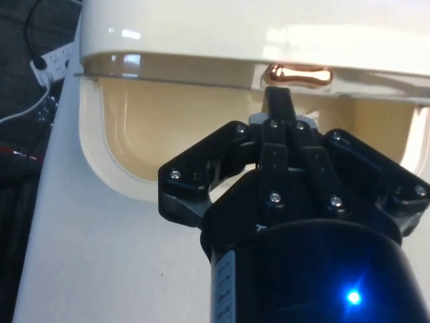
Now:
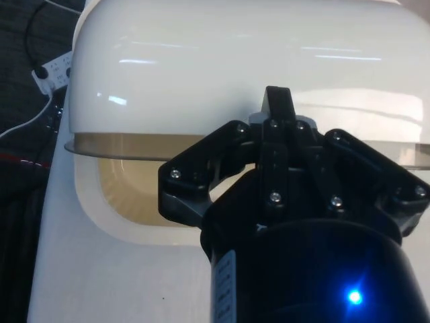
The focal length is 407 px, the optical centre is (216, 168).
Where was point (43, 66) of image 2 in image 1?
[42, 57]
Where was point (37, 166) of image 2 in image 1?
[30, 160]
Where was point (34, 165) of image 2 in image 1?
[28, 158]
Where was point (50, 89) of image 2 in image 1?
[48, 80]
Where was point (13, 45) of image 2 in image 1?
[12, 35]
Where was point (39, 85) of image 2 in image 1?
[38, 76]
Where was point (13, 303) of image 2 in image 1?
out of view
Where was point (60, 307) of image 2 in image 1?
[53, 281]
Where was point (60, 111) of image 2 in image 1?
[56, 103]
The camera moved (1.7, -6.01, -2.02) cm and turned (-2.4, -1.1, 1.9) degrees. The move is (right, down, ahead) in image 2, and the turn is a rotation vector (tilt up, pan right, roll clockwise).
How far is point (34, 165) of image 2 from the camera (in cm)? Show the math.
Match in image 1: (28, 158)
Lens distortion: small
With the camera's turn undone = (28, 158) rotated by (2.4, 1.1, -1.9) degrees = (37, 147)
Shift in y = 147 - 165 = -18 px
Pixels from centre = 147 - 168 = -21 px
Depth = (focal length · move down - pixels from centre · move ahead) / shift = (407 · (-6.01) - (-21) · (-2.02)) / (-18) = (-2446.07 - 42.42) / (-18) = -2488.49 / (-18) = 138.2 cm
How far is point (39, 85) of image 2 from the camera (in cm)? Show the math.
Match in image 1: (38, 76)
Lens distortion: small
With the camera's turn undone = (38, 76) rotated by (2.4, 1.1, -1.9) degrees = (42, 65)
Shift in y = 65 - 85 = -20 px
Pixels from centre = 65 - 168 = -103 px
Depth = (focal length · move down - pixels from centre · move ahead) / shift = (407 · (-6.01) - (-103) · (-2.02)) / (-20) = (-2446.07 - 208.06) / (-20) = -2654.13 / (-20) = 132.7 cm
